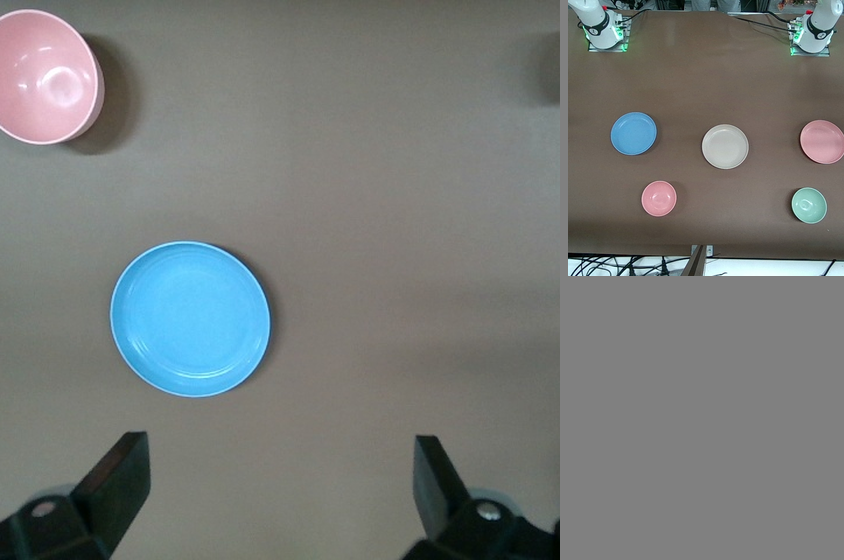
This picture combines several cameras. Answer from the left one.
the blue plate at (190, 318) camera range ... 587 millimeters.
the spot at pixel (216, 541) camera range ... 641 millimeters.
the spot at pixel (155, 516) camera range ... 645 millimeters.
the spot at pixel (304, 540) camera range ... 626 millimeters.
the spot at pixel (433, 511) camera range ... 120 millimeters.
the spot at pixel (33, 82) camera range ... 548 millimeters.
